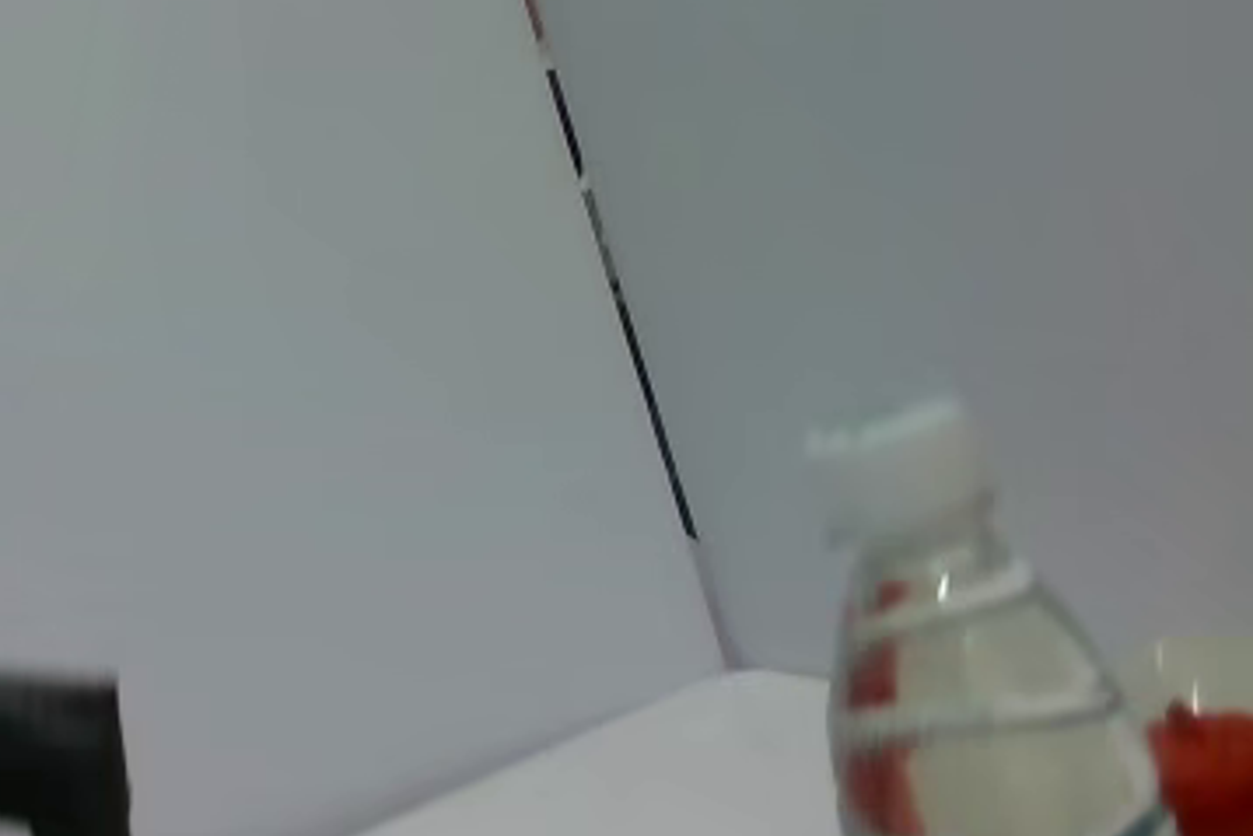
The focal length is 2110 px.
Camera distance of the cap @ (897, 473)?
15.4 in
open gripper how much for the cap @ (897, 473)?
0.8 in
